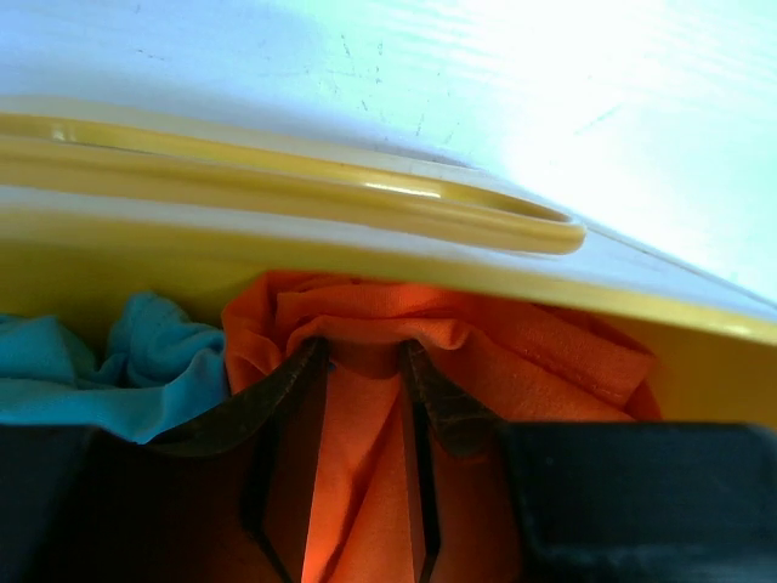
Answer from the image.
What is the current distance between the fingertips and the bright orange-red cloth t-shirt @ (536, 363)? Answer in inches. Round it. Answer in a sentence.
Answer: The fingertips are 2 in from the bright orange-red cloth t-shirt @ (536, 363).
